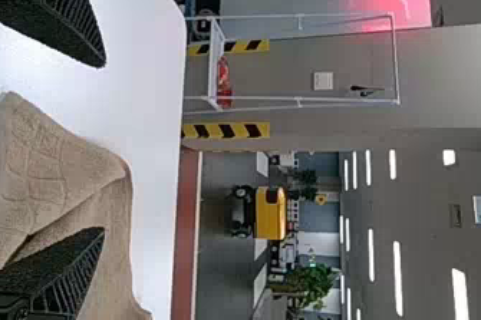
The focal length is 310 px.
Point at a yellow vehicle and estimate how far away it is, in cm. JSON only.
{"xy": [270, 215], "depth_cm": 448.3}
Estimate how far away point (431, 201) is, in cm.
424.4
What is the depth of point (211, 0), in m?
2.585
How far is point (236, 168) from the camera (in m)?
4.836
